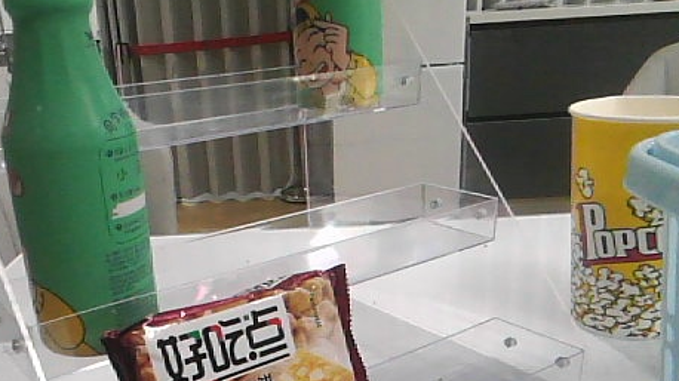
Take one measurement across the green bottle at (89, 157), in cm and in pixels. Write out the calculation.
Real size ≈ 6.2 cm
Edges: (8, 171), (137, 149)
Apparent size = √((137 - 8)² + (171 - 149)²) = 131 px
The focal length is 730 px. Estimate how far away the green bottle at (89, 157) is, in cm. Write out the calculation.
Distance = focal length · real size / apparent size = 730 · 6.2 / 131 = 34.5 cm
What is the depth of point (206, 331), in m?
0.36
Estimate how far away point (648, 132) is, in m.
0.52
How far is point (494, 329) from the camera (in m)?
0.62
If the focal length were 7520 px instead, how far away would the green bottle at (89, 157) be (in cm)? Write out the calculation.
Distance = focal length · real size / apparent size = 7520 · 6.2 / 131 = 355.9 cm
